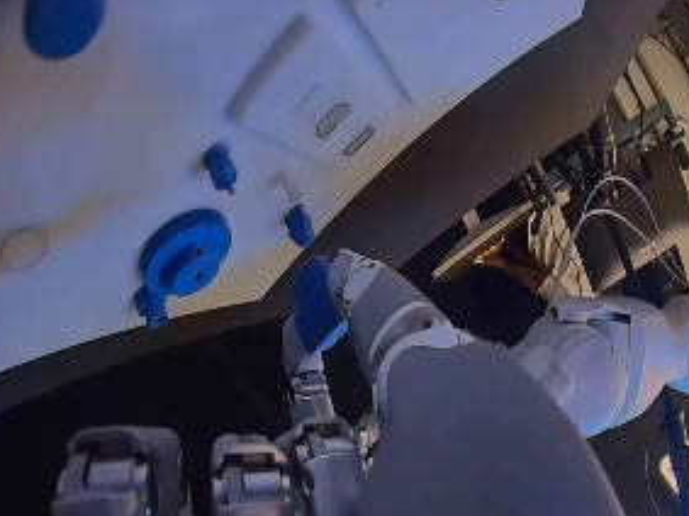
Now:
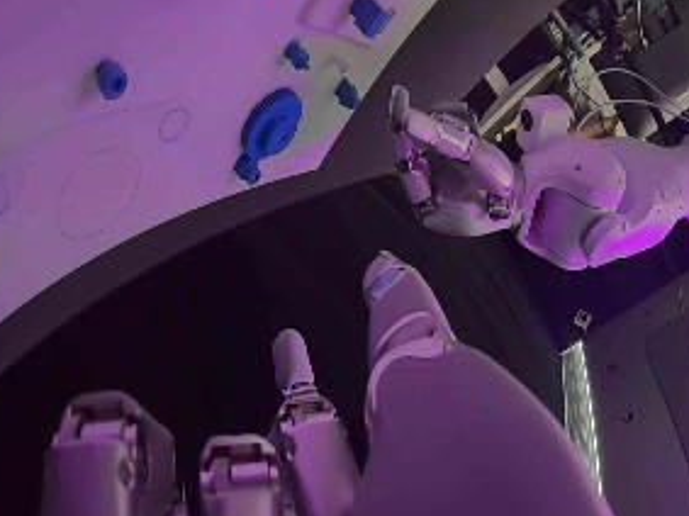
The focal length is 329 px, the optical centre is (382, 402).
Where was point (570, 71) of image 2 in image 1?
[539, 217]
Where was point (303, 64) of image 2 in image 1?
[226, 183]
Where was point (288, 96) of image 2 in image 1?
[211, 221]
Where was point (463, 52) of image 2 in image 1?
[447, 189]
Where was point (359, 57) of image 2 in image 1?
[317, 182]
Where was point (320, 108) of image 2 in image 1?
[257, 241]
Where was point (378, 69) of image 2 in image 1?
[343, 200]
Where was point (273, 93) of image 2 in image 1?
[189, 214]
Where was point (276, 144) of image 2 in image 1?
[189, 283]
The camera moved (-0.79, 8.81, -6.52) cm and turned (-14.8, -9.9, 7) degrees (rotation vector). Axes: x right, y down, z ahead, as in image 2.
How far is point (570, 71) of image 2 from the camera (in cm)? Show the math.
Match in image 1: (539, 217)
Lens distortion: too large to triangulate
Depth ≈ 102.3 cm
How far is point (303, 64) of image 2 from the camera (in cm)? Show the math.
Match in image 1: (226, 183)
Lens distortion: too large to triangulate
Depth ≈ 18.9 cm
